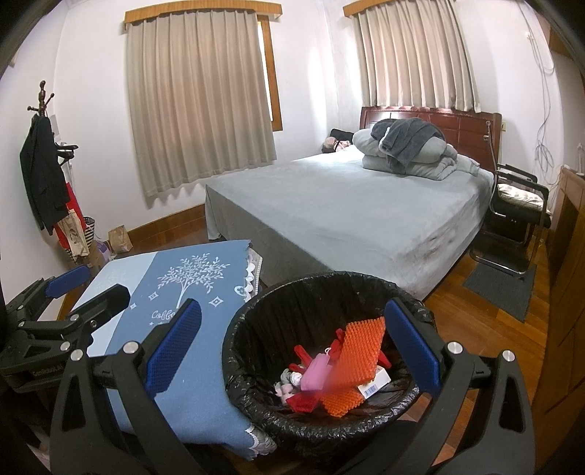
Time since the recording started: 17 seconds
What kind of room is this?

A bedroom

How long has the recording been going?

17 seconds

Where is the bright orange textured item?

It is inside the round black container.

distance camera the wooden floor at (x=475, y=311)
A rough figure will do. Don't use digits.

eight hundred three millimetres

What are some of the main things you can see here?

A bed, curtains, a chair, a blue cloth with a white tree design, a round black container and dark robot parts with blue pads.

